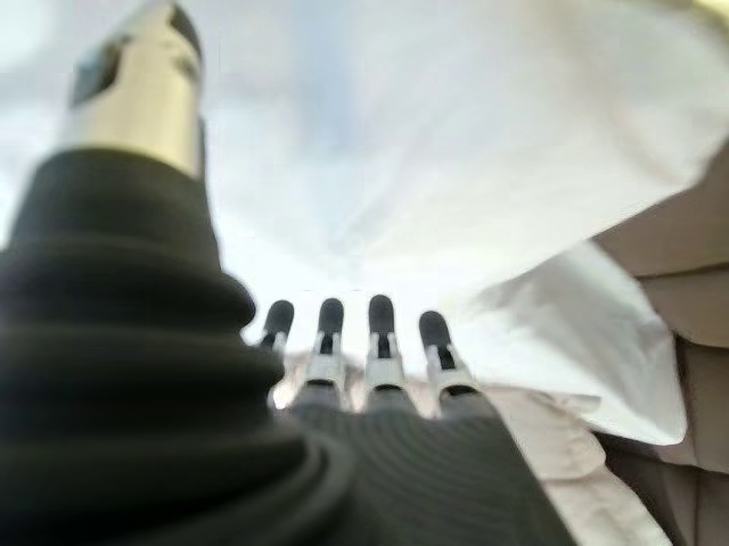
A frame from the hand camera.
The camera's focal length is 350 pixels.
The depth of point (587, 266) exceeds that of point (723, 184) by 11.9 centimeters.
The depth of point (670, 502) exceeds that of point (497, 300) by 14.0 centimeters.
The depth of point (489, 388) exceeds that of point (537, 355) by 10.7 centimeters.
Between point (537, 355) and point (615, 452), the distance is 32.3 centimeters.
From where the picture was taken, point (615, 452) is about 64.0 centimeters away.
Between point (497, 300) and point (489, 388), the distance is 25.3 centimeters.
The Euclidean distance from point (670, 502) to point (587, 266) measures 42.0 centimeters.
